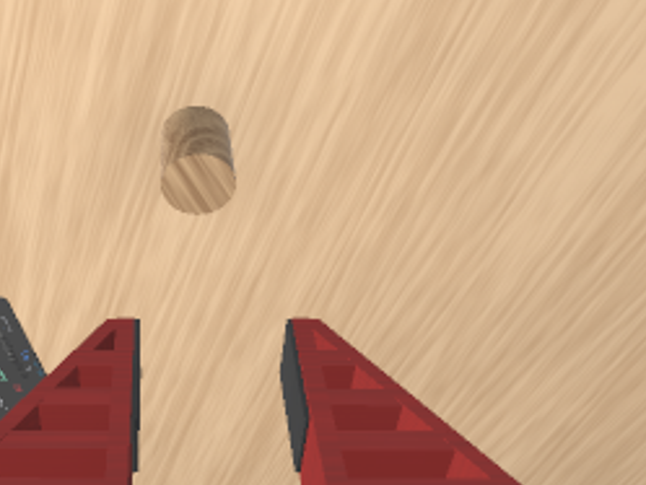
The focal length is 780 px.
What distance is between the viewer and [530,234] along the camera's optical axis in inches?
12.98

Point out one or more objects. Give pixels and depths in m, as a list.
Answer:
- cylinder (195, 162): 0.244 m

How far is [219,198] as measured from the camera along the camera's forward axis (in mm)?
255

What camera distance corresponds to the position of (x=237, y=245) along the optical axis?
1.015 feet

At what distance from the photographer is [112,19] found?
23.8 centimetres

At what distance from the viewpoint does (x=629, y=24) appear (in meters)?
0.275

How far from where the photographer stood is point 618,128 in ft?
0.991

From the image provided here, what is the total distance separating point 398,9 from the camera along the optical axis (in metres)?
0.255

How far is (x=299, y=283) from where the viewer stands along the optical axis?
328 millimetres

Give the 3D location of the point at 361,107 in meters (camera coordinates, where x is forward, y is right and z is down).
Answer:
(0.277, 0.013, -0.047)
